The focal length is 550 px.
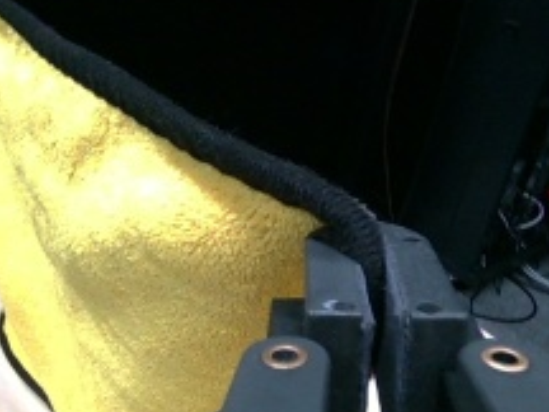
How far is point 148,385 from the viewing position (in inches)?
7.05

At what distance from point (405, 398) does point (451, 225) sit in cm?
176.5

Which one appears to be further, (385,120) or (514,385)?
(385,120)

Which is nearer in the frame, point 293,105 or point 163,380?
point 163,380

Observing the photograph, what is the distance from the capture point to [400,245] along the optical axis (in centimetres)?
9.4

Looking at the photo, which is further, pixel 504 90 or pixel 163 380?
pixel 504 90

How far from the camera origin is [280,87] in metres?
1.375

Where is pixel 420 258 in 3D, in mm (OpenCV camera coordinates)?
(24, 9, 89)

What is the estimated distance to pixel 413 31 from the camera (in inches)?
60.29

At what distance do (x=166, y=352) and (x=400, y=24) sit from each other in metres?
1.390

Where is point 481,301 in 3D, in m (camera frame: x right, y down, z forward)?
(0.750, 0.345, 1.944)

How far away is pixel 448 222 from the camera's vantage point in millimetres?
1752

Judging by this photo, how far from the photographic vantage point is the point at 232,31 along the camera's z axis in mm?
1231

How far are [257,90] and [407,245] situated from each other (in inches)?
50.33

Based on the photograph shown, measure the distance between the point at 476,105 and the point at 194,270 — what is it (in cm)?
162.4

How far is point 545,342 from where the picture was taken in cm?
178.6

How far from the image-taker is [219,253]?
0.451 ft
